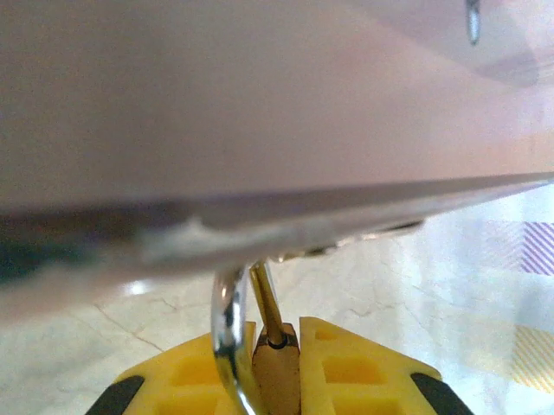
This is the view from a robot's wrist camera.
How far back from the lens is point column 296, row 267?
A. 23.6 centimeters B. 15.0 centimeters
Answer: B. 15.0 centimeters
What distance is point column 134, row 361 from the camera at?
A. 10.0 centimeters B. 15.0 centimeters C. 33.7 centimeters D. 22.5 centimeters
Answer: A. 10.0 centimeters
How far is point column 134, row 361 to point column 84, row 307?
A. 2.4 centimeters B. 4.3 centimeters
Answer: A. 2.4 centimeters
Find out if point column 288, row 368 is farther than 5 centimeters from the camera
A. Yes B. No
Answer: A. Yes
